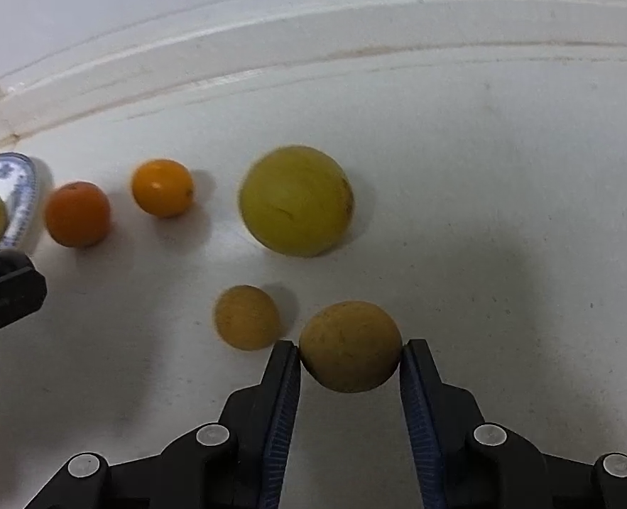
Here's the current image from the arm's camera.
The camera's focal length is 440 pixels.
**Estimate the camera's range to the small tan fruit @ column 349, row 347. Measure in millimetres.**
I'd estimate 106 mm.

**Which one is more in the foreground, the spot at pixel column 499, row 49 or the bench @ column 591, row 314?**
I'd say the bench @ column 591, row 314.

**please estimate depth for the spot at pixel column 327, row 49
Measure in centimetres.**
That's 30.8 cm.

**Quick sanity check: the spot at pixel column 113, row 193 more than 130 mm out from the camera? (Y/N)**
Y.

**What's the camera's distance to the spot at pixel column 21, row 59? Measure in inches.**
The depth is 11.5 in.

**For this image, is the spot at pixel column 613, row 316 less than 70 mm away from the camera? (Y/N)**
N.

